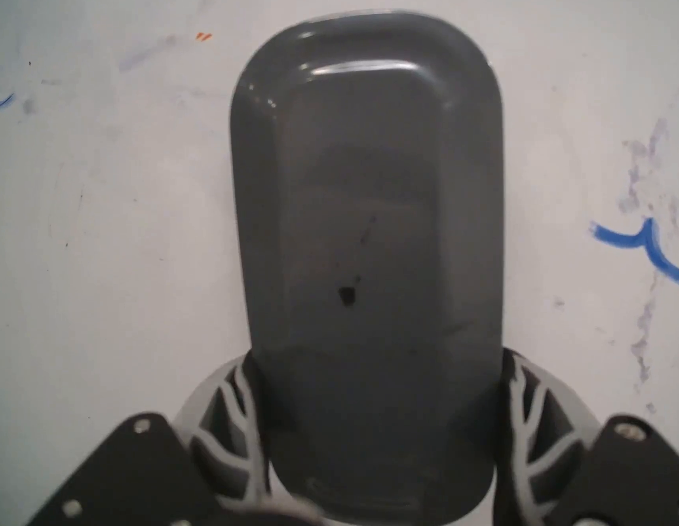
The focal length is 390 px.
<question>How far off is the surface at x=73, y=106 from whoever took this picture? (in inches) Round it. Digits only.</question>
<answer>5</answer>
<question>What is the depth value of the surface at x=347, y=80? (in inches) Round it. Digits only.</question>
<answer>3</answer>
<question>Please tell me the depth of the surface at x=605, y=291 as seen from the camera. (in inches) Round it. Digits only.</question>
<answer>4</answer>
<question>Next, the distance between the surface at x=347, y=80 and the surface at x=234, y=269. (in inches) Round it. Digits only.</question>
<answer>3</answer>
